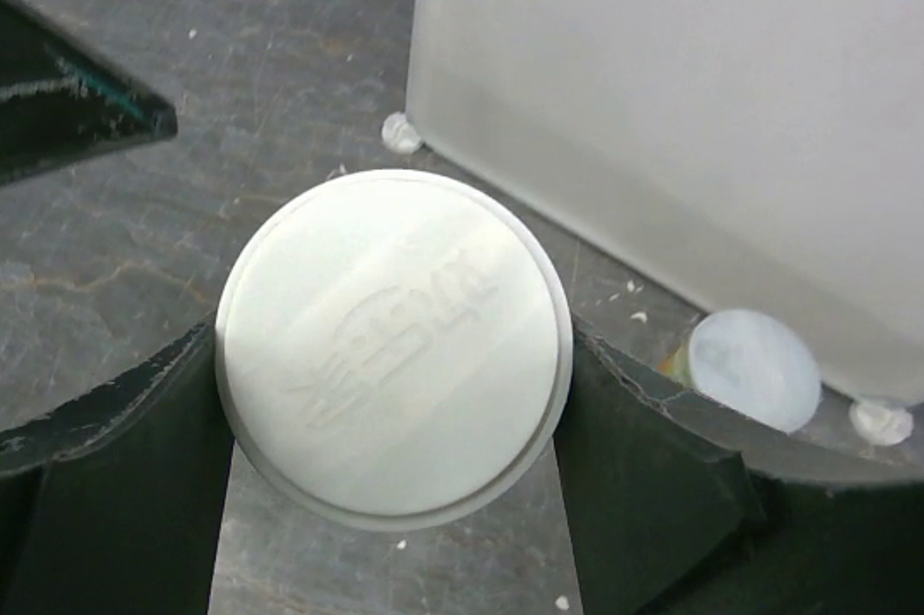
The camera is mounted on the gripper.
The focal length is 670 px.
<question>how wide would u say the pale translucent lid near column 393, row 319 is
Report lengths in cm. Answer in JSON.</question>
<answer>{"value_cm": 6}</answer>
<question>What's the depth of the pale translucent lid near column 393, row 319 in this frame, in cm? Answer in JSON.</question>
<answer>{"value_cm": 12}</answer>
